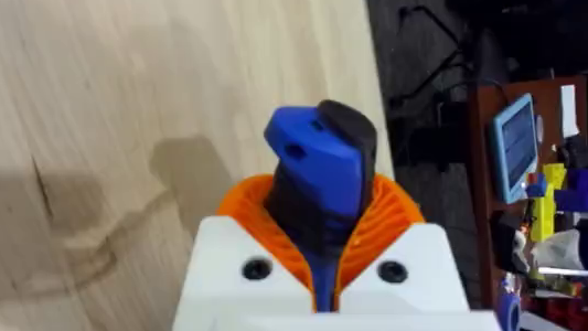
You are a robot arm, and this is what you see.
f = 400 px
[request] Depth to the spot at (319, 168), please. (in cm)
[reply] Roughly 16.0cm
[request] How far does the spot at pixel (71, 220) lie from the point of view of this shot in cm?
[reply] Roughly 20.7cm
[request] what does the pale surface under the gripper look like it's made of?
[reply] it looks like it's made of light wood.
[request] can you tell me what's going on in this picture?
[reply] a white gripper with orange fingers is holding a blue and black object over a pale wooden tabletop, with a cluttered reddish-brown surface off to the right.
